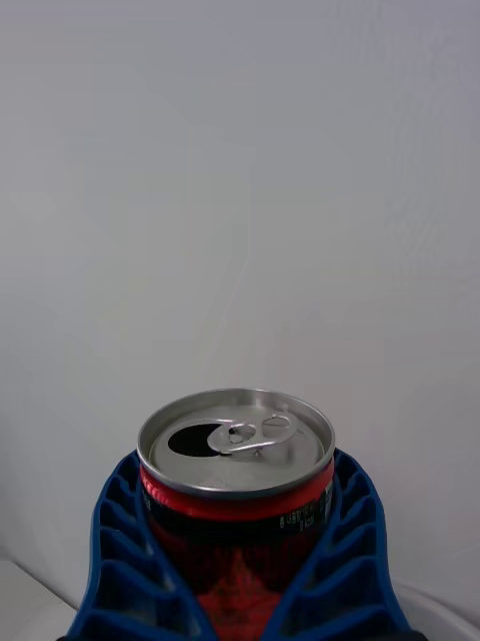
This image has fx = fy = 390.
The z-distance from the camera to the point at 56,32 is 9.9 inches.
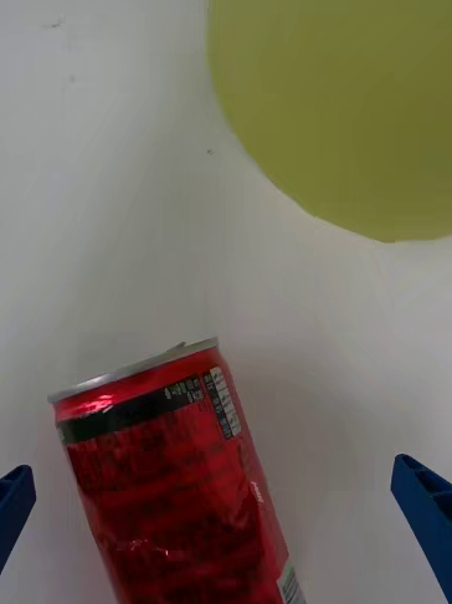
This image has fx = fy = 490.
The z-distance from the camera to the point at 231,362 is 7.0 inches.
